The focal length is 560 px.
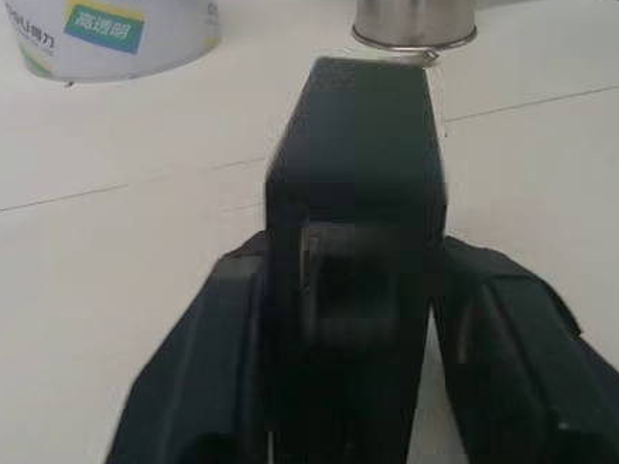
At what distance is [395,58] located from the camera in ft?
0.858

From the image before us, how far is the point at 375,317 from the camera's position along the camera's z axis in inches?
3.06

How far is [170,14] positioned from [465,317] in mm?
215

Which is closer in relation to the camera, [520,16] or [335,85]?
[335,85]

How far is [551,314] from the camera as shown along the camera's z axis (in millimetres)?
71

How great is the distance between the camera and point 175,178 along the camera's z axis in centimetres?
18.6

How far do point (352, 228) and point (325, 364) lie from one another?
0.86 inches

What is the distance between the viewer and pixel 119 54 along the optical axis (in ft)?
0.801

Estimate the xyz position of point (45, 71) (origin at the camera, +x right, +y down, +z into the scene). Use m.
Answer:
(-0.121, -0.074, 0.252)

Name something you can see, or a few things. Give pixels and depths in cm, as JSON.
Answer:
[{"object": "small black box", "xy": [355, 276], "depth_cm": 7.6}]

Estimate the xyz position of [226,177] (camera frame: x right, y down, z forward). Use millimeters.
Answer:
(-27, -18, 186)

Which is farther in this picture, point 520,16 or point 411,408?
point 520,16

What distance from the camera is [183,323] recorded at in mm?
73

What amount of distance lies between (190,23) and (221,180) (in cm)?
11.0

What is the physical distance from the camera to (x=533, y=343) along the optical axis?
66mm

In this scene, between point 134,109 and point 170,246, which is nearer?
point 170,246

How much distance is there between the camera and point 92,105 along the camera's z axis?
9.23 inches

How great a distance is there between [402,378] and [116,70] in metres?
0.217
